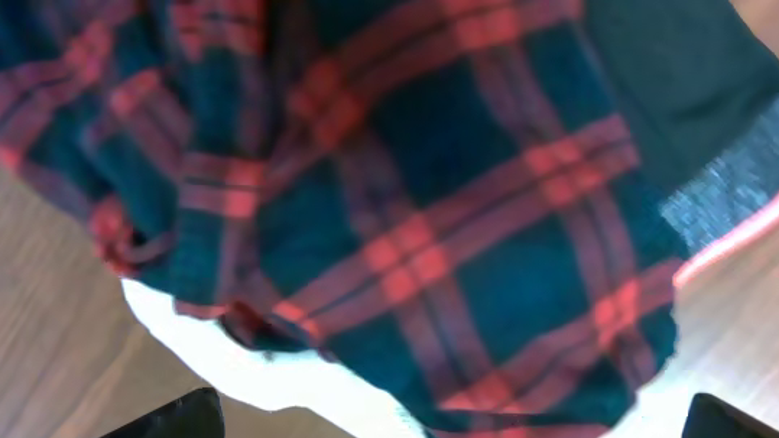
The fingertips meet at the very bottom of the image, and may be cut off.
### How far must the end effector move forward until its tips are level with the cloth at (349, 168)? [cm] No need to be exact.
13 cm.

### The cloth at (349, 168), relative to the gripper: left side or right side?
Left.

